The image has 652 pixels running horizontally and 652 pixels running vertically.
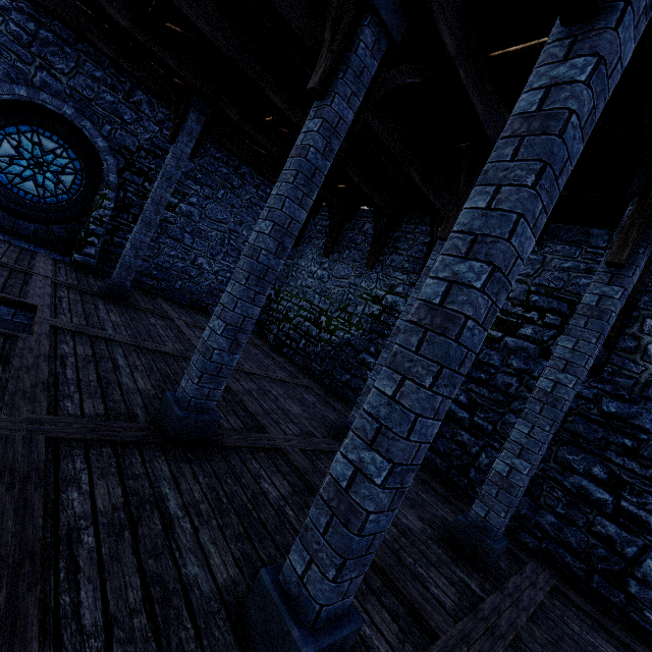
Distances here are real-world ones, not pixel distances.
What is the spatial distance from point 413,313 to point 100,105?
1134 cm

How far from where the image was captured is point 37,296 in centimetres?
585

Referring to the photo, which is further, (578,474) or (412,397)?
(578,474)

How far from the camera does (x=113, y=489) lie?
266 cm

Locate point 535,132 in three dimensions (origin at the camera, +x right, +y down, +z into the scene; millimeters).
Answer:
(1165, -1074, 1813)

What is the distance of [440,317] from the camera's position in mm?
1864

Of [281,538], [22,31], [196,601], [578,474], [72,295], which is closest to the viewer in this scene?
[196,601]

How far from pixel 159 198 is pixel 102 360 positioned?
503 cm

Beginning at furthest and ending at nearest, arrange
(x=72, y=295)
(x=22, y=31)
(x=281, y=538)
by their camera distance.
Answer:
1. (x=22, y=31)
2. (x=72, y=295)
3. (x=281, y=538)

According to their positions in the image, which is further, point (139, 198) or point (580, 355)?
point (139, 198)

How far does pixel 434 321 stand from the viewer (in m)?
1.88

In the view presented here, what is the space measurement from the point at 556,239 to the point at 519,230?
21.9 feet

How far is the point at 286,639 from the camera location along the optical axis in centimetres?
183

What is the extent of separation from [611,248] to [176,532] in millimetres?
5720

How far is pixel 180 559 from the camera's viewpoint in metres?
2.35

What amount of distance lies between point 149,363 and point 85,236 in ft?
21.6

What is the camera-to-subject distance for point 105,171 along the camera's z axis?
9.38 m

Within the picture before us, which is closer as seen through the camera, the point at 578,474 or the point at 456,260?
the point at 456,260

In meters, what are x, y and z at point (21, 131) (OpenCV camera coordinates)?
(-8.38, -5.35, 8.98)

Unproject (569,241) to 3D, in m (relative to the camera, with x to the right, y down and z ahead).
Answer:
(5.12, -1.76, 6.84)

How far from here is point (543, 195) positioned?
1810mm

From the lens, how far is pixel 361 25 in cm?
349

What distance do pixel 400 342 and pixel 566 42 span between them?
1.94 meters
